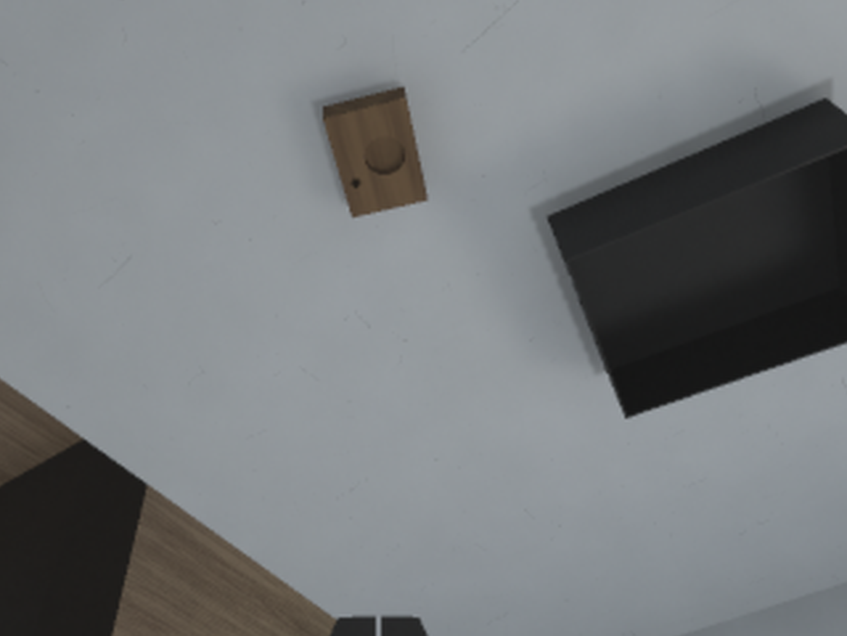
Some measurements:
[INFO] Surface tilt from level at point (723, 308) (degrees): 0
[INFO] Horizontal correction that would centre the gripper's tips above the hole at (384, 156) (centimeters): 7.0
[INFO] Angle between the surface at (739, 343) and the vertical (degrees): 0
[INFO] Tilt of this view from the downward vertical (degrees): 39
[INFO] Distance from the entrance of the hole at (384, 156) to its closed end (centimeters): 0.6
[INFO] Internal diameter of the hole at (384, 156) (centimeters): 2.3
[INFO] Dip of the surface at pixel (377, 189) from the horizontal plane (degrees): 1
